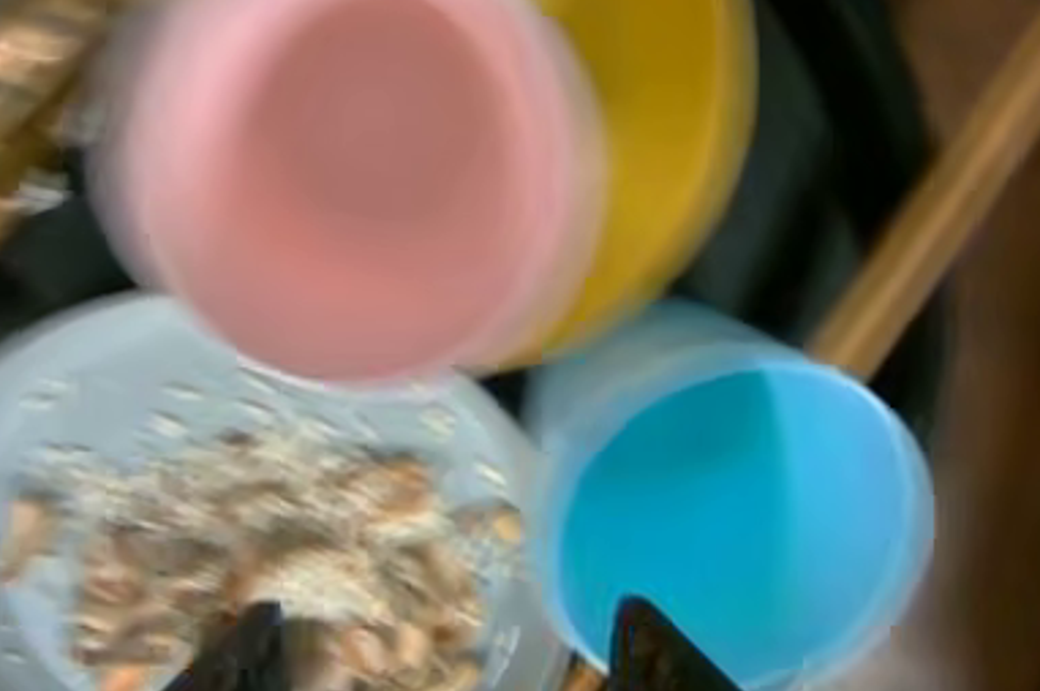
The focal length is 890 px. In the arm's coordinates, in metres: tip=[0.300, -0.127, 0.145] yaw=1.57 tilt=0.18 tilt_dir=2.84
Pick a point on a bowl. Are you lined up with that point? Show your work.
Bowl: at (660, 36)
Spot straight below the gripper: (425, 306)
Error right in the picture ≈ 0.050 m
Error up in the picture ≈ 0.068 m
Picture right, in the arm's axes = (cos(yaw), sin(yaw)) = (cos(1.57), sin(1.57)) = (0.001, 1.000)
Picture up, in the arm's axes = (-sin(yaw), cos(yaw)) = (-1.000, 0.001)
Move = error right * picture right + error up * picture up = 0.050 * (0.001, 1.000) + 0.068 * (-1.000, 0.001) = (-0.068, 0.050) m
Goal = tip + move = (0.300, -0.127) + (-0.068, 0.050) = (0.232, -0.077) m
Length of the move = sqrt((-0.068)^2 + 0.050^2) = 0.084 m
Lined up (within 0.02 m)? 0.084 >= 0.02, so no
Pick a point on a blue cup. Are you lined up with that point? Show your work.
Blue cup: at (739, 526)
Spot straight below the gripper: (425, 306)
Error right in the picture ≈ 0.078 m
Error up in the picture ≈ -0.049 m
Picture right, in the arm's axes = (cos(yaw), sin(yaw)) = (cos(1.57), sin(1.57)) = (0.001, 1.000)
Picture up, in the arm's axes = (-sin(yaw), cos(yaw)) = (-1.000, 0.001)
Move = error right * picture right + error up * picture up = 0.078 * (0.001, 1.000) + (-0.049) * (-1.000, 0.001) = (0.049, 0.078) m
Goal = tip + move = (0.300, -0.127) + (0.049, 0.078) = (0.349, -0.049) m
Length of the move = sqrt(0.049^2 + 0.078^2) = 0.092 m
Lined up (within 0.02 m)? 0.092 >= 0.02, so no
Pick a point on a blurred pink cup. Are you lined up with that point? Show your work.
Blurred pink cup: at (360, 142)
Spot straight below the gripper: (425, 306)
Error right in the picture ≈ -0.015 m
Error up in the picture ≈ 0.043 m
Picture right, in the arm's axes = (cos(yaw), sin(yaw)) = (cos(1.57), sin(1.57)) = (0.001, 1.000)
Picture up, in the arm's axes = (-sin(yaw), cos(yaw)) = (-1.000, 0.001)
Move = error right * picture right + error up * picture up = -0.015 * (0.001, 1.000) + 0.043 * (-1.000, 0.001) = (-0.043, -0.015) m
Goal = tip + move = (0.300, -0.127) + (-0.043, -0.015) = (0.257, -0.142) m
Length of the move = sqrt((-0.043)^2 + (-0.015)^2) = 0.046 m
Lined up (within 0.02 m)? 0.046 >= 0.02, so no
